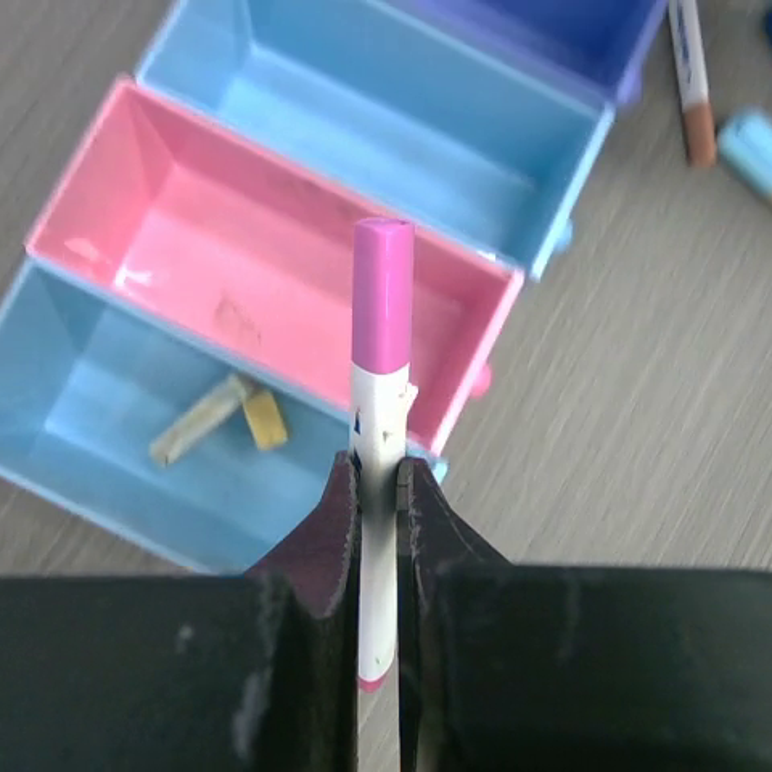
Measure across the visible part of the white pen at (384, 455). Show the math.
Real span ≈ 1.2 cm
Endpoints: (351, 455), (404, 455)
Span in the image = 404 - 351 = 53 px
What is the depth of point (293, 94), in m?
0.305
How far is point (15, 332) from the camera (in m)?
0.231
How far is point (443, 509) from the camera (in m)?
0.109
